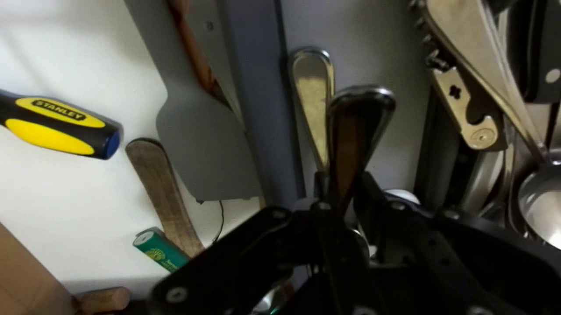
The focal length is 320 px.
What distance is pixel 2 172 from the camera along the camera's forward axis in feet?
0.809

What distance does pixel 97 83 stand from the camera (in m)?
0.197

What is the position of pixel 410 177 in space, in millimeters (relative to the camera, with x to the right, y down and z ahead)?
(94, 13, 237)

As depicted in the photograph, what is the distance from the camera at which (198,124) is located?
19.8 cm

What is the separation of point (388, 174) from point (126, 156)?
0.628ft

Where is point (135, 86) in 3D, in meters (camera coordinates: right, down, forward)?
(-0.091, -0.045, 0.198)

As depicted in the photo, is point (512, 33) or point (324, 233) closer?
point (324, 233)

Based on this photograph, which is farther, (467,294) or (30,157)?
(30,157)

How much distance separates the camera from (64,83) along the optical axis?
198mm

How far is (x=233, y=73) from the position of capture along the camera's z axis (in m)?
0.139

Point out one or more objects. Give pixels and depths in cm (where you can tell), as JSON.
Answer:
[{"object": "Stanley handle", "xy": [62, 124], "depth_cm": 19.0}, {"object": "grey spatula", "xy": [206, 149], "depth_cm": 20.9}, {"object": "tray wall", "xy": [263, 105], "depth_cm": 16.1}, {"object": "shiny metal utensil", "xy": [361, 118]}]

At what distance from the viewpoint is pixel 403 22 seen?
0.539ft

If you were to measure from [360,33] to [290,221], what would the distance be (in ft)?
0.357

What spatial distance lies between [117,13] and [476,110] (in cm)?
19.8

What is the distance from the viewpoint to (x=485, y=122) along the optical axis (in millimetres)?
173

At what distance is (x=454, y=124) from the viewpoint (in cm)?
17.6

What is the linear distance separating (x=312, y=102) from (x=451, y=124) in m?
0.085

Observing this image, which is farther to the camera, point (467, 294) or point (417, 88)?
point (417, 88)
